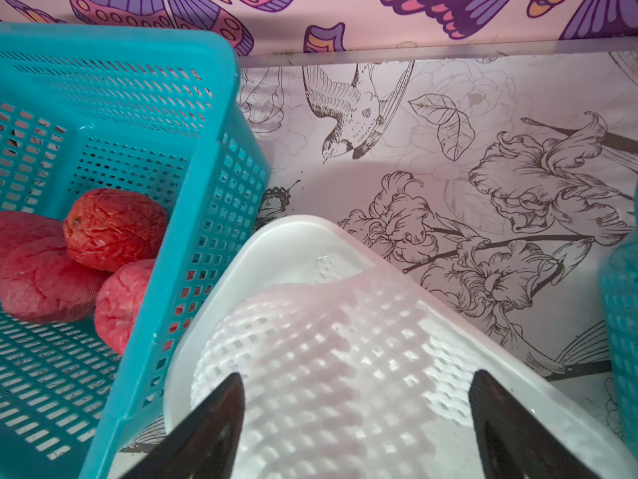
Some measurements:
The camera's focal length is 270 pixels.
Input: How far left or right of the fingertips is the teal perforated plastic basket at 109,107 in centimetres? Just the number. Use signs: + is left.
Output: 25.5
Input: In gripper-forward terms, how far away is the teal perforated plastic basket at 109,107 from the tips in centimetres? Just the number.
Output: 23.5
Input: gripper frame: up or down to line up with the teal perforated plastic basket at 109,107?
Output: up
